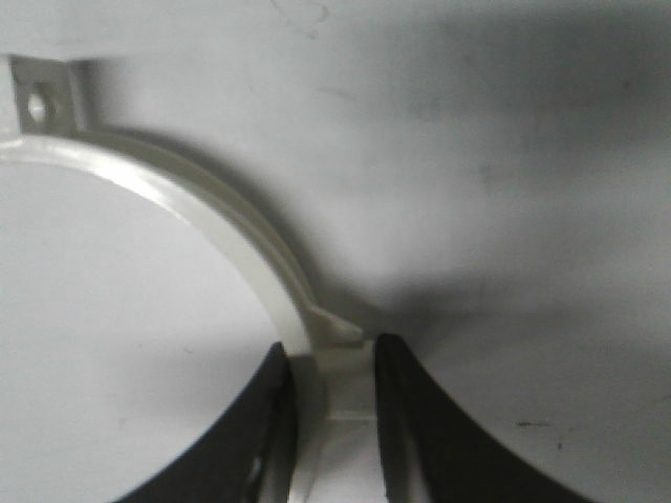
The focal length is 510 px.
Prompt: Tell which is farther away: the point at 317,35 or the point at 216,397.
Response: the point at 216,397

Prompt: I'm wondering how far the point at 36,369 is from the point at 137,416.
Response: 3.1 cm

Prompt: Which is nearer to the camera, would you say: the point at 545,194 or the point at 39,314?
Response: the point at 545,194

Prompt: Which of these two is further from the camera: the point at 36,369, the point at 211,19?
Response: the point at 36,369

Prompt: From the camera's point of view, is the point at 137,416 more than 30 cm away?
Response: no

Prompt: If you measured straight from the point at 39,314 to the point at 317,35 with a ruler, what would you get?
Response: 10.4 cm

